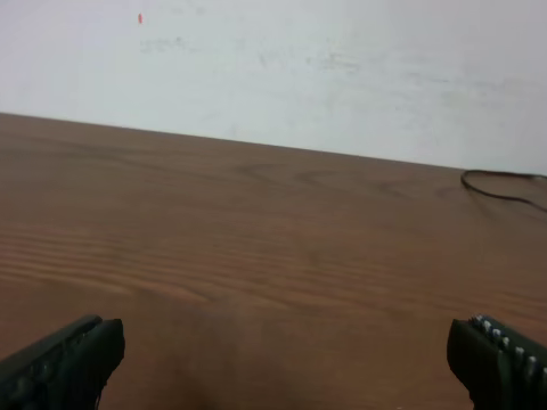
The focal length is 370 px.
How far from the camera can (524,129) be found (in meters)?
0.588

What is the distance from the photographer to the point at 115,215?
0.410m

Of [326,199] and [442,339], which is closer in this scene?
[442,339]

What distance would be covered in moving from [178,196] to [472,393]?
0.408 meters

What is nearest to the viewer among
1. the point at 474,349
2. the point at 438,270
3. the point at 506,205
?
the point at 474,349

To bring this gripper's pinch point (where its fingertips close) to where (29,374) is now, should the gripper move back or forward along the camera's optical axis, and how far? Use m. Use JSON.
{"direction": "back", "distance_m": 0.029}

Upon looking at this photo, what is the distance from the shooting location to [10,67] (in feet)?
1.877

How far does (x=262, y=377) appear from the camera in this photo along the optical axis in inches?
10.47

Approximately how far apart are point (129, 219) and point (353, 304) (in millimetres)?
252

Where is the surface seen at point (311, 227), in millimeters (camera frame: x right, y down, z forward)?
(45, 26, 431)

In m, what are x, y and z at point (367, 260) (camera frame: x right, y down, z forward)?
(0.100, 0.059, 0.391)

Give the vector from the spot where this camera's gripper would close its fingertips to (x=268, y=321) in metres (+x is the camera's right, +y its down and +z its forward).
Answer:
(-0.007, 0.063, 0.213)

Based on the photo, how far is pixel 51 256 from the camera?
346mm

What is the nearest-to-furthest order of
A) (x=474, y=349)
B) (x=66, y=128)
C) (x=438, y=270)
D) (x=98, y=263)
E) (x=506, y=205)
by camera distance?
1. (x=474, y=349)
2. (x=98, y=263)
3. (x=438, y=270)
4. (x=506, y=205)
5. (x=66, y=128)

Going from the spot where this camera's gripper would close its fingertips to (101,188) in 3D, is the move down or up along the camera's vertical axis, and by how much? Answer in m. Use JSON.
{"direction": "up", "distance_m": 0.054}

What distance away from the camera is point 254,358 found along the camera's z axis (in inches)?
10.95

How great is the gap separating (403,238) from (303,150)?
24.8cm

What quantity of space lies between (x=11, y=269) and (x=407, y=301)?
0.356 m

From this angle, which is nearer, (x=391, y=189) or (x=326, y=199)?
(x=326, y=199)

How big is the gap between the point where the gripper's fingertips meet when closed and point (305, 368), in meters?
0.202

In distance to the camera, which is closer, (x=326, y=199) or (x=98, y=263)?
(x=98, y=263)

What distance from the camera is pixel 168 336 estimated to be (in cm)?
28.7

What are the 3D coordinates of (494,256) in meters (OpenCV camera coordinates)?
(0.257, 0.061, 0.419)

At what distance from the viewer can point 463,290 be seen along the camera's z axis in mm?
364

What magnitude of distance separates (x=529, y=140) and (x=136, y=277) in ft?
2.083

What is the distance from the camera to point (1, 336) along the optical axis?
27.3 cm

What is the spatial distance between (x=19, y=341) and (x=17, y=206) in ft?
0.614
